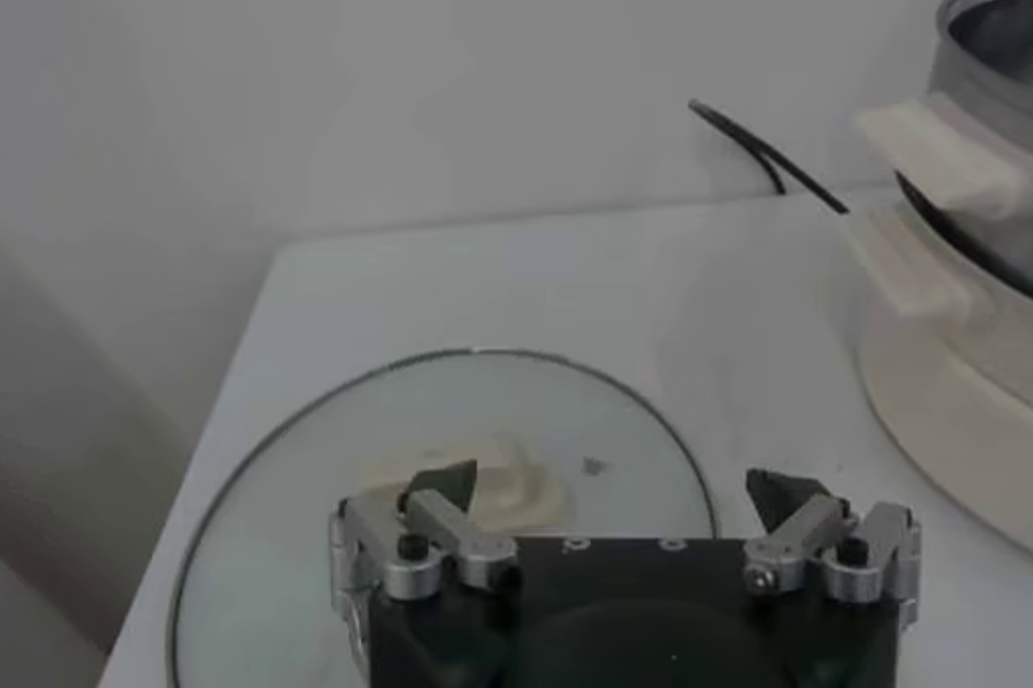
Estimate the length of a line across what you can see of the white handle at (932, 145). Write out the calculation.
Real span ≈ 7.9 cm
Edges: (877, 108), (1030, 212)
Span in pixels = √((1030 − 877)² + (212 − 108)²) = 185 px
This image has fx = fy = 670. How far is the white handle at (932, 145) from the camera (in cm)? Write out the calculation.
Depth = focal length × real span ÷ span in pixels = 670 × 7.9 ÷ 185 = 28.6 cm
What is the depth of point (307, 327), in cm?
49.2
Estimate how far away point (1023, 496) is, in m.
0.325
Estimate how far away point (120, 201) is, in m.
0.543
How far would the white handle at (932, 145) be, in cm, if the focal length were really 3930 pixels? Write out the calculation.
Depth = focal length × real span ÷ span in pixels = 3930 × 7.9 ÷ 185 = 167.8 cm
